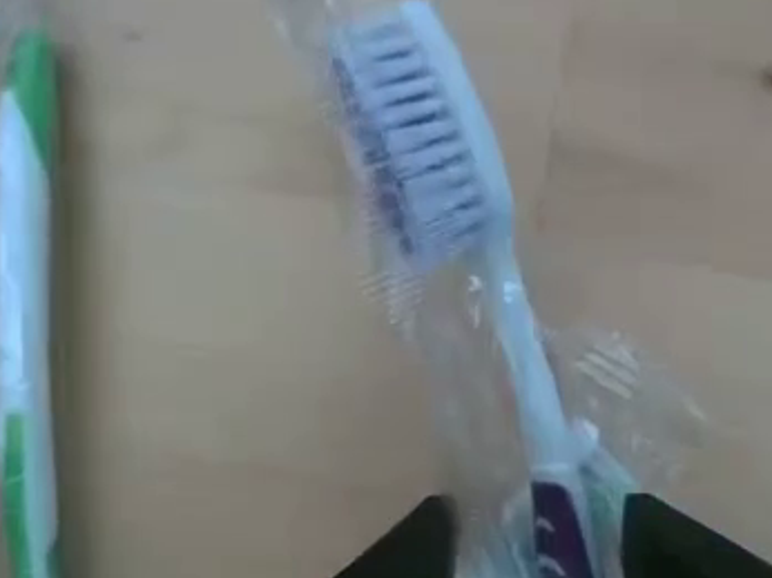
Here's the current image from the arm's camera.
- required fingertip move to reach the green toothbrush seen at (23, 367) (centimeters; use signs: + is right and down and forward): [-8, -2, +1]
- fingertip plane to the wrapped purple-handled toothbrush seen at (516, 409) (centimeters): 1
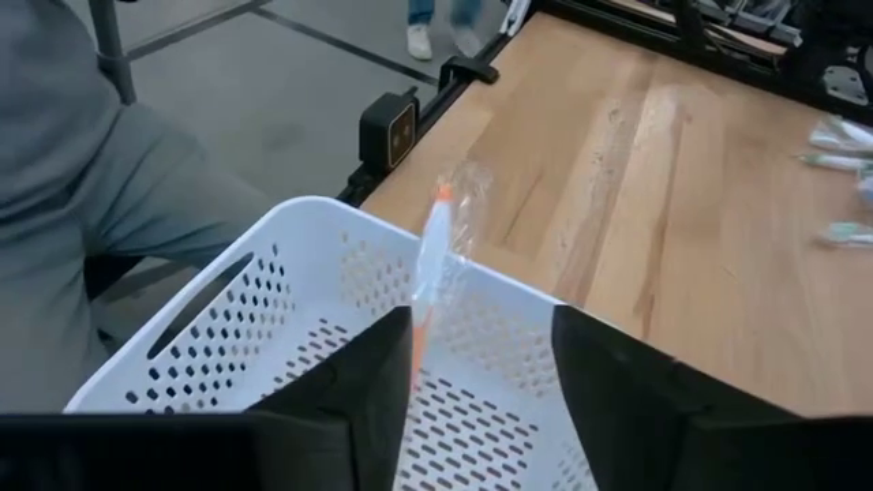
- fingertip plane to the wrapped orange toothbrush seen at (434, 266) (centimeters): 9
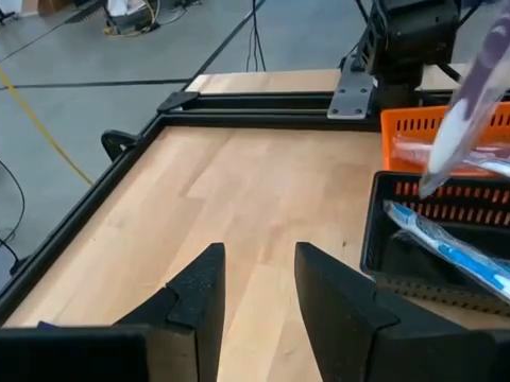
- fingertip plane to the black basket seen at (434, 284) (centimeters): 12
